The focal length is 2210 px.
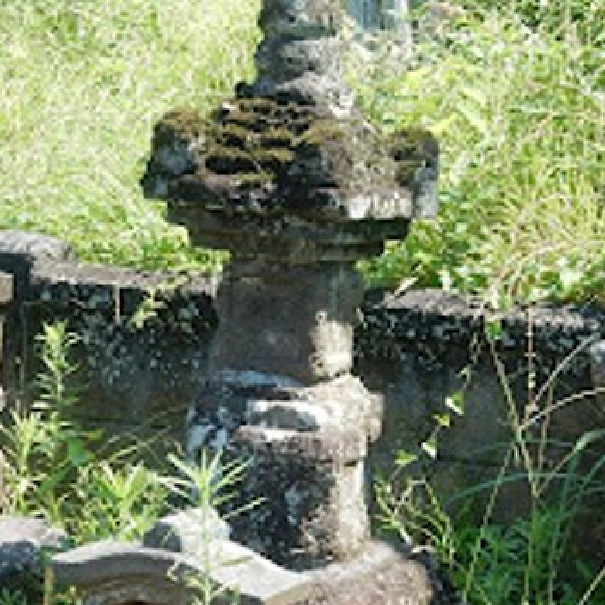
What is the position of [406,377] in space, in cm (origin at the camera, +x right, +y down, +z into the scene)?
(30, 21, 627)

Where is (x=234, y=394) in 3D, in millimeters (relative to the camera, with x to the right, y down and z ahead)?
(-174, 236, 5659)

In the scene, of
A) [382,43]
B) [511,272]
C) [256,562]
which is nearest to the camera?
[256,562]

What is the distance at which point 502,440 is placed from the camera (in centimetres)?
616

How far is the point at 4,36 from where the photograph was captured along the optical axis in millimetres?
9117

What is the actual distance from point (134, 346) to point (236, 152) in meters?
1.45

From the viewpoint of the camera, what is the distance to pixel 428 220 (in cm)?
665

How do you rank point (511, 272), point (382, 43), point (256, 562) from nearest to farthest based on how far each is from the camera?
1. point (256, 562)
2. point (511, 272)
3. point (382, 43)

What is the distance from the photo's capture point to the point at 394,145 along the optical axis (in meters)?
5.65

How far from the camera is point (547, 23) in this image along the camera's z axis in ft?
25.1

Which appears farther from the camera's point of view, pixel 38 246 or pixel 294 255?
pixel 38 246

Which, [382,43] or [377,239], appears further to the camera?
[382,43]

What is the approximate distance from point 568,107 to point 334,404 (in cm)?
179

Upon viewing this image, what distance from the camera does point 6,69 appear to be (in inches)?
338

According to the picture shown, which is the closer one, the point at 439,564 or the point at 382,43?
the point at 439,564

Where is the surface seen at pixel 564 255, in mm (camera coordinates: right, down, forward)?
(755, -136, 6352)

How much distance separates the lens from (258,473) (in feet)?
18.2

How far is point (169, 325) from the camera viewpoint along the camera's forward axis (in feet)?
22.0

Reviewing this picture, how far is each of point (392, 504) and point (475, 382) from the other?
44cm

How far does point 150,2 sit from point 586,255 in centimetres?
321

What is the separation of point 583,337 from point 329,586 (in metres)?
1.04

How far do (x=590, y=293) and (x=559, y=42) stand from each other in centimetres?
162

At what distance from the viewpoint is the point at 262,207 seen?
5.42 m
